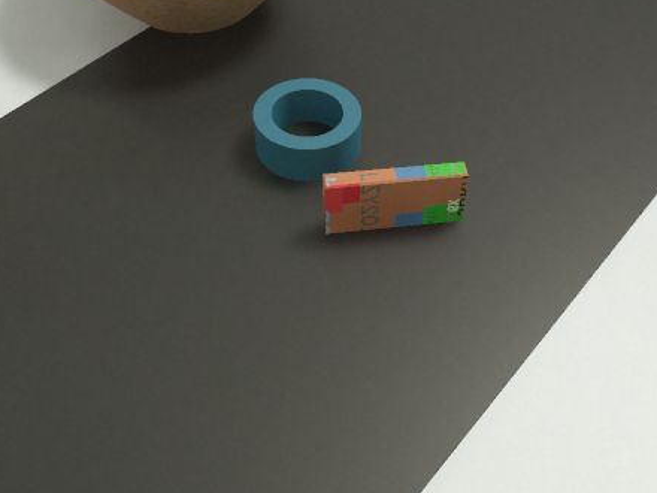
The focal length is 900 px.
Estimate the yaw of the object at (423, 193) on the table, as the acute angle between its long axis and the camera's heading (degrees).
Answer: around 83°
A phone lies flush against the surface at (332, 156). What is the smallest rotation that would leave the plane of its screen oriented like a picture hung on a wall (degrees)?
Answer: around 0°
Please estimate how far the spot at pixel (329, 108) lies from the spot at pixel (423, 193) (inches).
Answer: around 3 inches
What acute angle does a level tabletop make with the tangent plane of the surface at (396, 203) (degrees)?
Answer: around 90°
